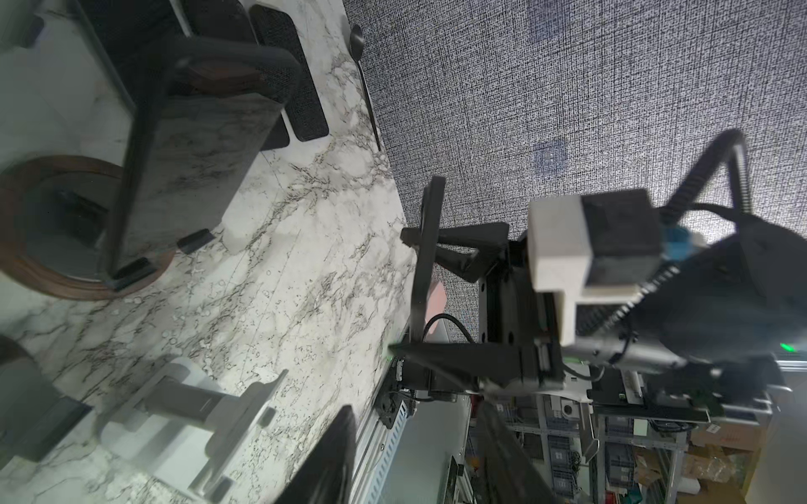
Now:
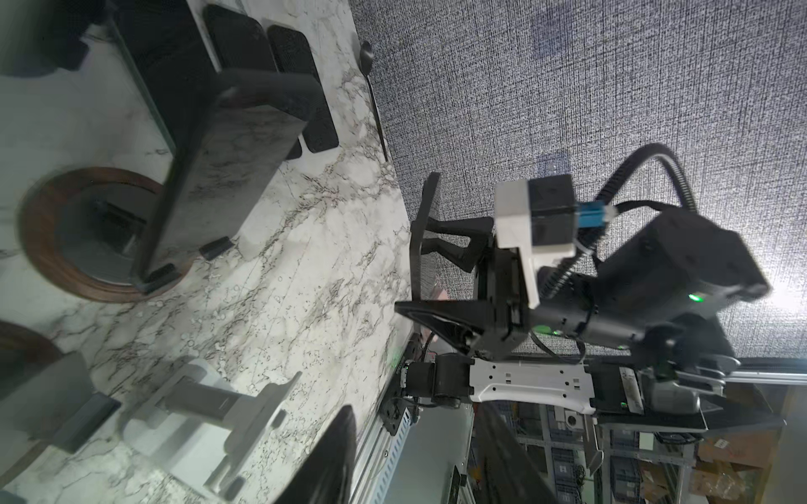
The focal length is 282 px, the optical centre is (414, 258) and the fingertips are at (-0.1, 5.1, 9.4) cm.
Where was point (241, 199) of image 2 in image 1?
[224, 189]
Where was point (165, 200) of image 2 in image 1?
[126, 187]
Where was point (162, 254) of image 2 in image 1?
[139, 248]
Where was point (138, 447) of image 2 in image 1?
[117, 451]
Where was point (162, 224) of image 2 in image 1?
[126, 215]
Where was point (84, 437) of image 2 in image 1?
[50, 445]
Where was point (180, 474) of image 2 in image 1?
[165, 476]
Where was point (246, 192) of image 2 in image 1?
[230, 182]
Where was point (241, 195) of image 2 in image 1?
[224, 186]
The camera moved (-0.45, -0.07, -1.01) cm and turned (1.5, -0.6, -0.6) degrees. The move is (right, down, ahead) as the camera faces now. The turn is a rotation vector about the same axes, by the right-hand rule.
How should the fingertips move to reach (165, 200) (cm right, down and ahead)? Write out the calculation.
Same point in image 1: (126, 187)
Lens distortion: small
With the camera's turn undone = (126, 187) rotated by (-1.5, 0.6, 0.6) degrees = (134, 193)
Shift in x = 134 - 165 = -31 px
Pixels from centre = 134 - 414 = -280 px
Depth = (focal length · move right - pixels from centre · move ahead) / shift = (282 · (-0.45) - (-280) · (-1.01)) / (-31) = (-126.9 - 282.8) / (-31) = -409.7 / (-31) = 13.2 cm
Right of the camera = (x - centre x) · depth / focal length = (165 - 414) · 13.2 / 282 = -11.7 cm
Down from the camera = (y - centre y) · depth / focal length = (200 - 258) · 13.2 / 282 = -2.7 cm
From the fingertips = (right, down, depth) - fingertips = (-11.7, -2.7, 13.2) - (-0.1, 5.1, 9.4) = (-11.6, -7.8, 3.8) cm
If I closed now, would that point be between the fingertips? no
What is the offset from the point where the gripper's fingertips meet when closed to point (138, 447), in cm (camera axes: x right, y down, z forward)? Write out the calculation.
Same point in image 1: (117, 451)
Lens distortion: small
With the camera's turn undone = (117, 451) rotated by (-1.5, 0.6, 0.6) degrees = (116, 457)
Shift in x = 116 - 138 = -22 px
Pixels from centre = 116 - 414 = -298 px
Depth = (focal length · move right - pixels from centre · move ahead) / shift = (282 · (-0.45) - (-298) · (-1.01)) / (-22) = (-126.9 - 300.98) / (-22) = -427.88 / (-22) = 19.4 cm
Right of the camera ≈ -19.1 cm
Down from the camera ≈ 12.1 cm
From the fingertips = (right, down, depth) - fingertips = (-19.1, 12.1, 19.4) - (-0.1, 5.1, 9.4) = (-19.0, 7.0, 10.0) cm
If I closed now, would that point be between the fingertips? no
